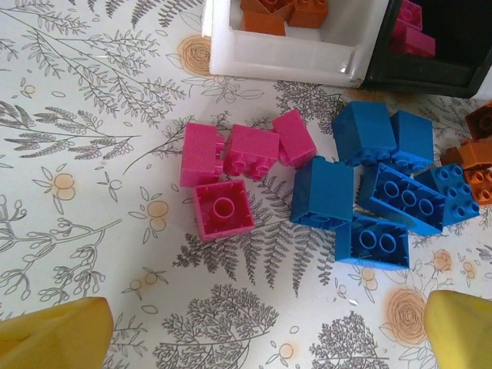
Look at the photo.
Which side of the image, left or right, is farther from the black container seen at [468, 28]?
Left
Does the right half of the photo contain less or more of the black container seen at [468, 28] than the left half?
More
